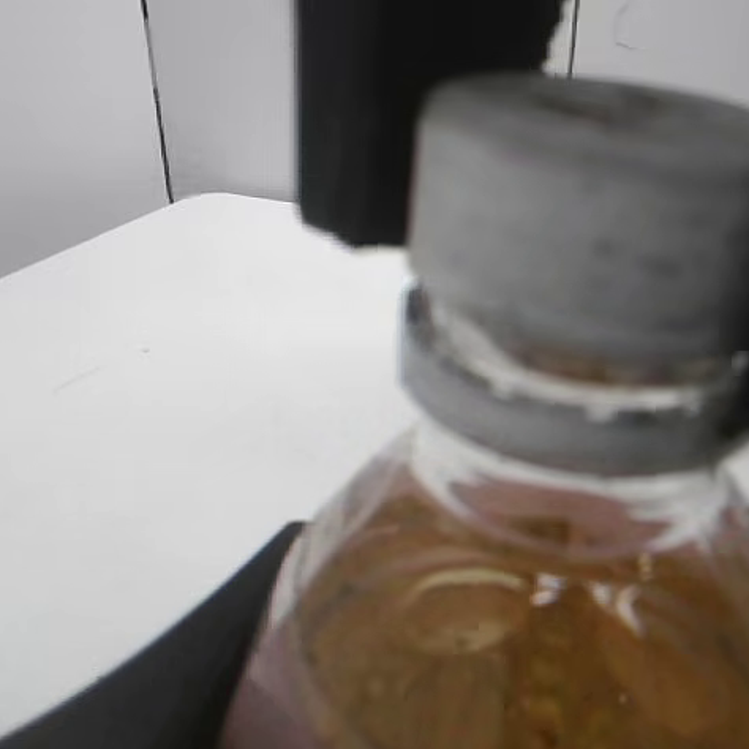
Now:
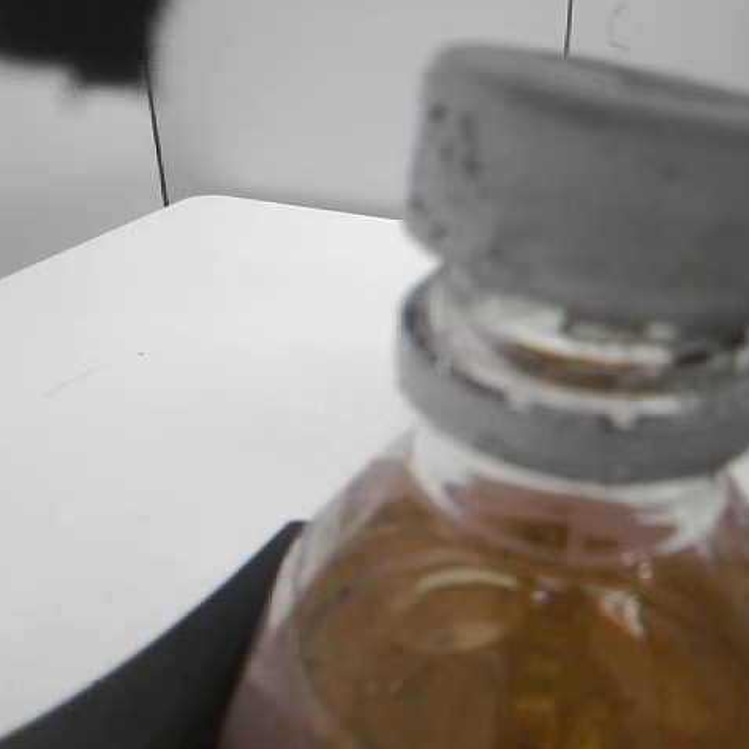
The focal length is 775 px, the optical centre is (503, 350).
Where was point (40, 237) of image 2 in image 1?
[41, 234]
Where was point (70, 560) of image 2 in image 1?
[68, 559]
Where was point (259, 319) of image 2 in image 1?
[261, 318]
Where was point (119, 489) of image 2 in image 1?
[118, 488]
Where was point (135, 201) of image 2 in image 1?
[136, 198]
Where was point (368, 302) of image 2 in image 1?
[370, 301]
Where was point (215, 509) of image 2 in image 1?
[215, 509]
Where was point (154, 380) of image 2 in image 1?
[154, 378]
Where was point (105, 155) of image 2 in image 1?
[106, 152]
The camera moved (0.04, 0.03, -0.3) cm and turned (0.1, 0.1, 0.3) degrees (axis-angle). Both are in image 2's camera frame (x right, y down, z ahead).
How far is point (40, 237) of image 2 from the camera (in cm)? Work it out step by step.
In image 1: (41, 234)
Lens distortion: small
Without the rotation = (41, 234) rotated by (-0.1, -0.1, -0.3) degrees = (39, 238)
Disparity in x = 39 - 40 = -1 px, too small to triangulate
Depth by eye: about 70.5 cm
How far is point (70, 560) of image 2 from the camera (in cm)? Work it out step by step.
In image 1: (68, 559)
Lens distortion: small
Without the rotation = (68, 559) rotated by (-0.1, -0.1, -0.3) degrees = (67, 563)
Disparity in x = 67 - 70 = -3 px, too small to triangulate
Depth by eye: about 31.9 cm
